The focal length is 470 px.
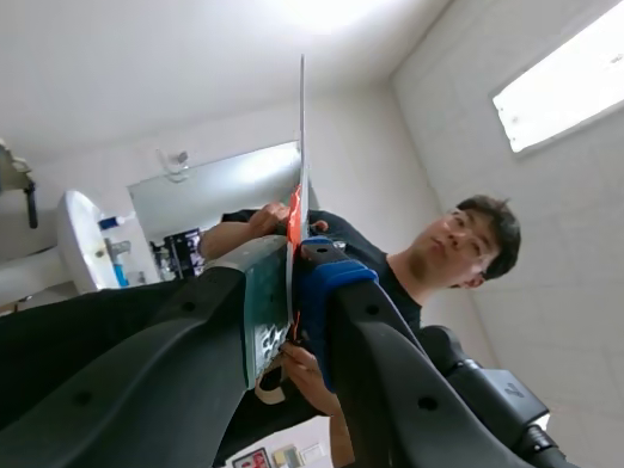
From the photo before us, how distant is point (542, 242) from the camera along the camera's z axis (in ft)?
6.477

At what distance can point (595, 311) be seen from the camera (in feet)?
5.961

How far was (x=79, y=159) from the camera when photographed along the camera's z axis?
2.410 meters

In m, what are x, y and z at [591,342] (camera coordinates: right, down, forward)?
(1.187, 0.460, 1.901)

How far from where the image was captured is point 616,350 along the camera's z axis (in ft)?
5.864

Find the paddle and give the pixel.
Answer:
[304,125]

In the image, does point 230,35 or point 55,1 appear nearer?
point 55,1

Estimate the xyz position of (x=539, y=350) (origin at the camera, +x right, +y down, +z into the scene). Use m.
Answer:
(1.138, 0.583, 2.255)

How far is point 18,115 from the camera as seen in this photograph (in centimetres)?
187.2

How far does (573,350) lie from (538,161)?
34.82 inches

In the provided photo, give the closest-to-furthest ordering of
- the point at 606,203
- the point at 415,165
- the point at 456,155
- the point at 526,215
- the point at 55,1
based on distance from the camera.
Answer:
the point at 55,1 < the point at 606,203 < the point at 526,215 < the point at 456,155 < the point at 415,165

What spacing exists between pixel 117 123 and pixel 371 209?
1367 mm

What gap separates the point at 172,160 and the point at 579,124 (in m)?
1.896

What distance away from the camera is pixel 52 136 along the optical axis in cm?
213.1

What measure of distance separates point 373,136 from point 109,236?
1520mm

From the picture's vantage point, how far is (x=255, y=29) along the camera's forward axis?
1781 mm

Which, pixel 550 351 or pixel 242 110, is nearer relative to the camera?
pixel 550 351

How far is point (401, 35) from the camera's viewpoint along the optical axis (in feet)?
7.065
